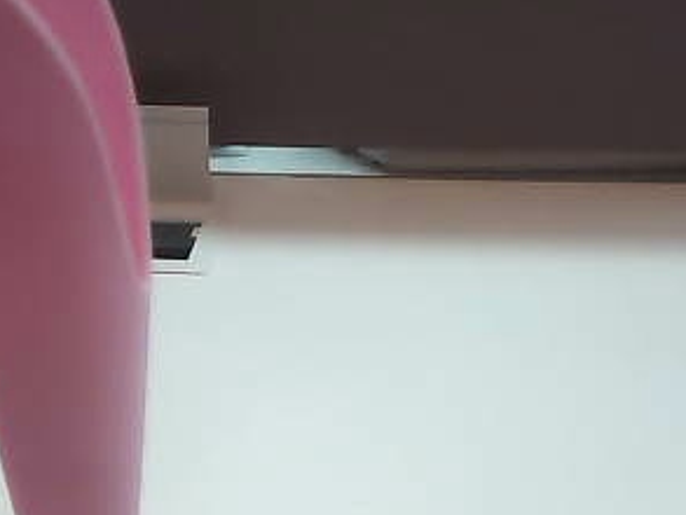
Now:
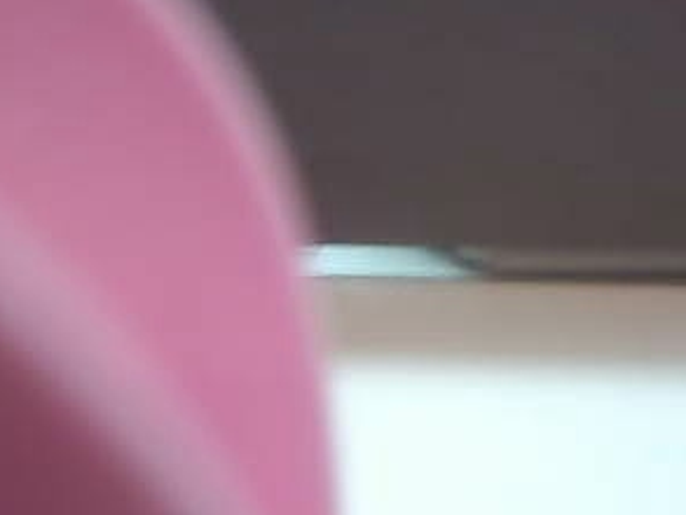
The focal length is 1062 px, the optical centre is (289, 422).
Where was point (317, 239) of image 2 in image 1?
[244, 141]
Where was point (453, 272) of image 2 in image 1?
[361, 170]
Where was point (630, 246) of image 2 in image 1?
[508, 146]
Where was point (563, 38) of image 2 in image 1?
out of view
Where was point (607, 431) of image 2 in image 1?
[469, 288]
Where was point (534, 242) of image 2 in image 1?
[428, 142]
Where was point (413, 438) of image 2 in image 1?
[313, 294]
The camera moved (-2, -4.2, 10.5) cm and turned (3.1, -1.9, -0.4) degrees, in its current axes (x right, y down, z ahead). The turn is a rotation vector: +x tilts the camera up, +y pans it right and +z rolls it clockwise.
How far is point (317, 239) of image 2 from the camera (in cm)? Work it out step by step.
Match in image 1: (244, 141)
Lens distortion: small
Without the rotation = (244, 141) rotated by (-3.1, 1.9, 0.4) degrees = (281, 202)
Disparity in y = 202 - 239 = -37 px
Pixels from centre = 202 - 422 = -220 px
Depth = (focal length * move down - pixels from centre * move ahead) / disparity = (1062 * (-4.2) - (-220) * 10.5) / (-37) = (-4460.4 - (-2310)) / (-37) = -2150.4 / (-37) = 58.1 cm
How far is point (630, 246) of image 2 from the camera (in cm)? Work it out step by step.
Match in image 1: (508, 146)
Lens distortion: small
Without the rotation = (508, 146) rotated by (-3.1, 1.9, 0.4) degrees = (544, 206)
Disparity in x = 544 - 630 = -86 px
Pixels from centre = 544 - 289 = 255 px
Depth = (focal length * move right - pixels from centre * move ahead) / disparity = (1062 * (-2) - 255 * 10.5) / (-86) = (-2124 - 2677.5) / (-86) = -4801.5 / (-86) = 55.8 cm
